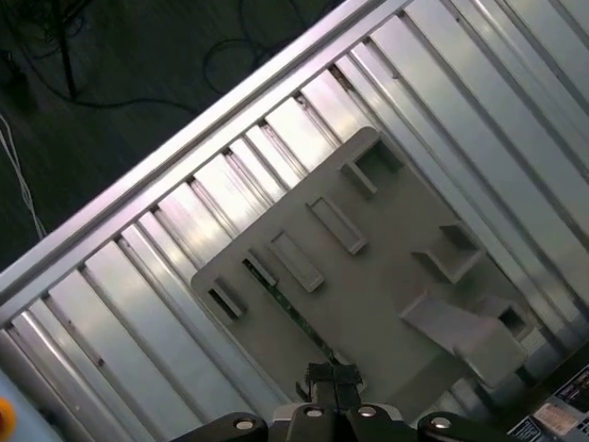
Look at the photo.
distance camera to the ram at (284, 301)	354 mm
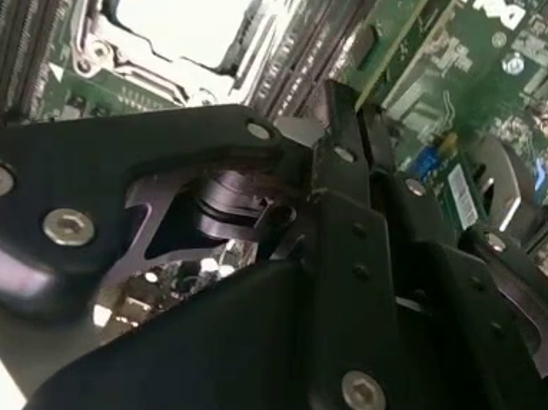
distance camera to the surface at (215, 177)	113 mm
